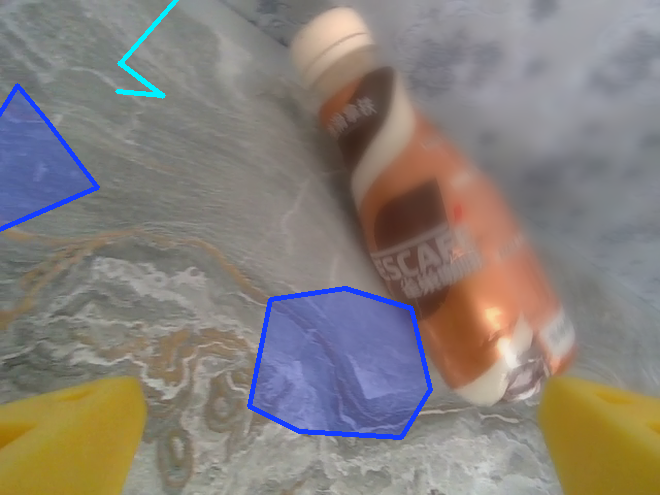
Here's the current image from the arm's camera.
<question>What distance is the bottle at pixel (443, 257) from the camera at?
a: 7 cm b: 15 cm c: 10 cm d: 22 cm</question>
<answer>b</answer>
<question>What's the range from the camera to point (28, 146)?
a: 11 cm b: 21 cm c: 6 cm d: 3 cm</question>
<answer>a</answer>
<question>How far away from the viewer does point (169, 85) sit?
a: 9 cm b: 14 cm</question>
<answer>b</answer>
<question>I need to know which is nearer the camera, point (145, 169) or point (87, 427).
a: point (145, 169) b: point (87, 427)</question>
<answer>b</answer>
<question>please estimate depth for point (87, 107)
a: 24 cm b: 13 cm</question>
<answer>b</answer>
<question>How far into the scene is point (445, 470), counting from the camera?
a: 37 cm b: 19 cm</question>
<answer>b</answer>
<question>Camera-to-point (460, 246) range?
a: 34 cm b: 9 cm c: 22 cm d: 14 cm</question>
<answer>d</answer>
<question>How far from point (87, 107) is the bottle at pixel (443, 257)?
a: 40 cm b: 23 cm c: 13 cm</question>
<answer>c</answer>
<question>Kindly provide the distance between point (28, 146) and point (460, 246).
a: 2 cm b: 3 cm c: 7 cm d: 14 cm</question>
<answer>d</answer>
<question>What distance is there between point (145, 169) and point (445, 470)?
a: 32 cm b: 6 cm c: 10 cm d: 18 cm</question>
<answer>d</answer>
